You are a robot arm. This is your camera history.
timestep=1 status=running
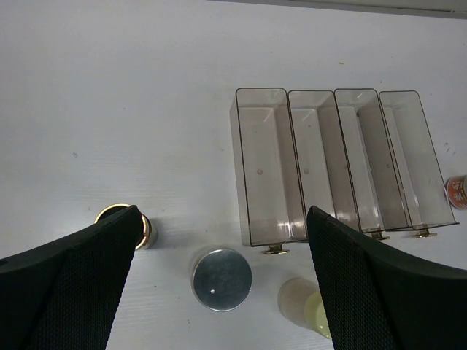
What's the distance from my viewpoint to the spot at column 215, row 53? Roughly 49 cm from the viewpoint.
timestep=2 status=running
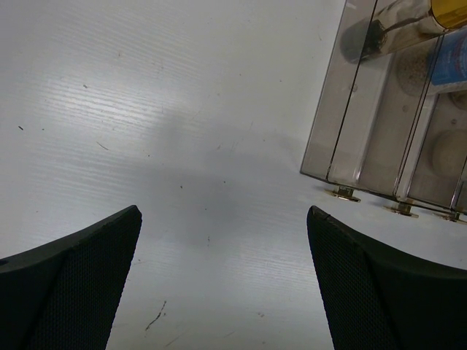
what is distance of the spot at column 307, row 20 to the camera Around 31 cm.
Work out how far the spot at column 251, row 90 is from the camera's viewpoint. Close to 30 cm.
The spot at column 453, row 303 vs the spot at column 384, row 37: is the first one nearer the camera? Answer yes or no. Yes.
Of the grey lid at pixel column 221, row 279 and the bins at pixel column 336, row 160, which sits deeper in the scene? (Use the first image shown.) the bins
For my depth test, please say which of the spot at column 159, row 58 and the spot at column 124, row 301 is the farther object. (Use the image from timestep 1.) Farther: the spot at column 159, row 58
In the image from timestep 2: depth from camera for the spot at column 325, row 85 It's 32 cm away.
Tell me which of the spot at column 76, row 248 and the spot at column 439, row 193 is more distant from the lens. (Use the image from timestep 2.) The spot at column 439, row 193 is the more distant one.
